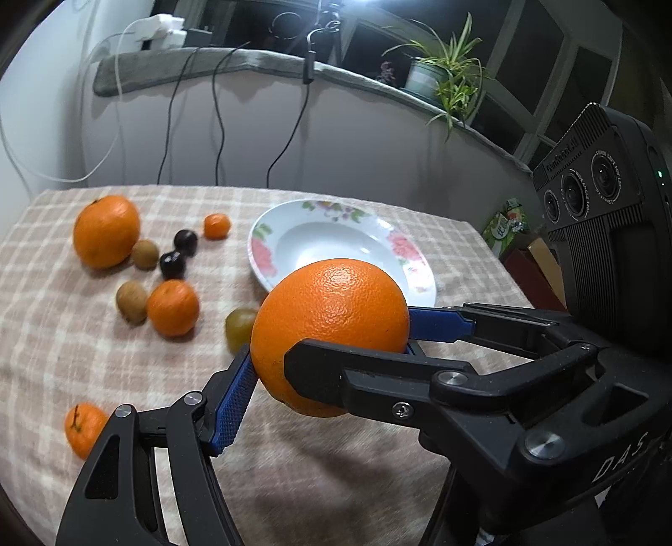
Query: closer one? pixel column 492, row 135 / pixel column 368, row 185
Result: Pixel column 368, row 185
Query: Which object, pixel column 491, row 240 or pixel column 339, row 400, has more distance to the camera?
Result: Pixel column 491, row 240
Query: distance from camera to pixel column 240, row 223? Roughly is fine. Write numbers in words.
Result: Twenty-seven centimetres
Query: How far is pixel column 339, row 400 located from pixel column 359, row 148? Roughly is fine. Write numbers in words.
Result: Fifty-four centimetres
